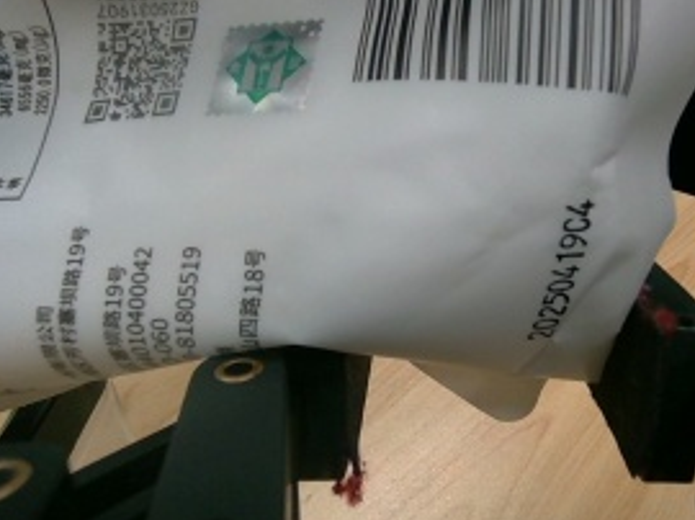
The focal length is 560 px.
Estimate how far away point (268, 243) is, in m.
0.060
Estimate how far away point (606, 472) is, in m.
0.194
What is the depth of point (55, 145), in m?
0.064
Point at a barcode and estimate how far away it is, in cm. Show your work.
Location: (492, 9)
Endpoints: (367, 3), (637, 17)
Size in the image = sqrt((637 - 367)^2 + (17 - 3)^2) = 270 px
Actual size: about 2.8 cm
Distance from the camera = focal length * actual size / size in the image = 560 * 2.8 / 270 = 5.8 cm
